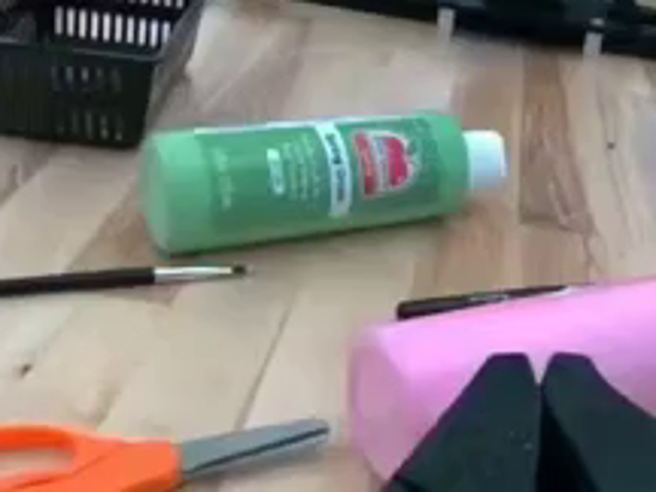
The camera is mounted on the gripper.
Question: distance point (329, 356) and point (645, 50)
(A) 44.8 cm
(B) 23.6 cm
Answer: A

Question: Depth estimate for point (65, 268), please.
(A) 87.0 cm
(B) 39.9 cm
Answer: B

Question: I want to know how far point (329, 356) is from the camera.
(A) 70.6 cm
(B) 36.4 cm
Answer: B

